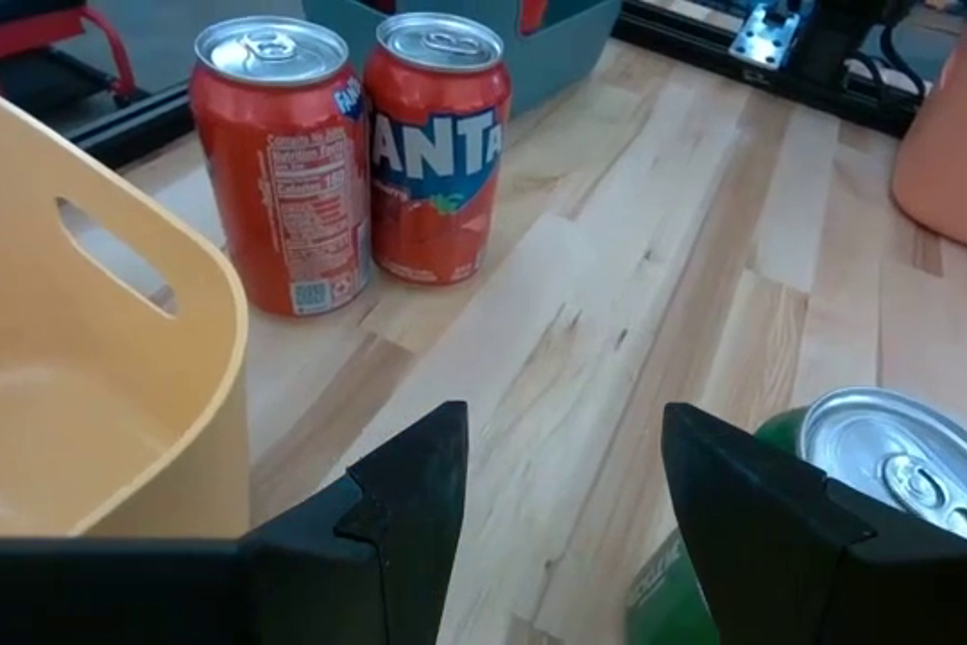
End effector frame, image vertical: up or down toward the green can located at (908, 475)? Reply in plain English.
From the wrist cam's viewpoint, getting the tool on the green can located at (908, 475) means going down.

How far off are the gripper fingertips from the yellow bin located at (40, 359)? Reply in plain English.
The distance from the fingertips to the yellow bin located at (40, 359) is 25.0 centimetres.

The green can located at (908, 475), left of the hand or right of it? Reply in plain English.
To reach the green can located at (908, 475), the hand has to go right.

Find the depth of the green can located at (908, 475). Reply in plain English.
From the lens, the green can located at (908, 475) is about 12.9 centimetres away.

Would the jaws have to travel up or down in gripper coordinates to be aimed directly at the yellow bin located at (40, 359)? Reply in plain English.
In the gripper's own frame, the vertical direction toward the yellow bin located at (40, 359) is down.

